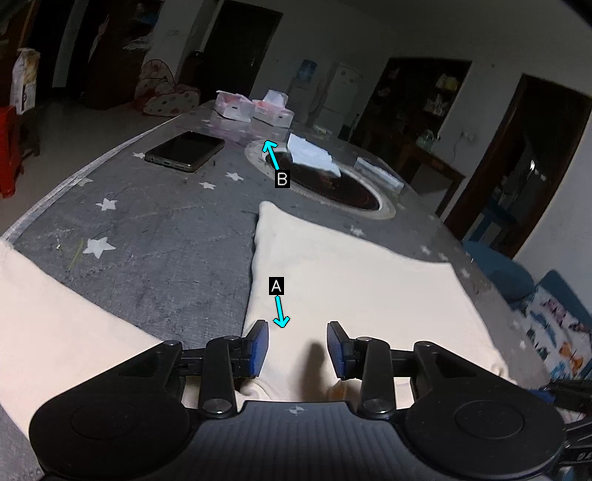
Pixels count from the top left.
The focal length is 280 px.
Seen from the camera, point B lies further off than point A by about 39.8 centimetres.
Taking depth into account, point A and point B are 50.7 centimetres apart.
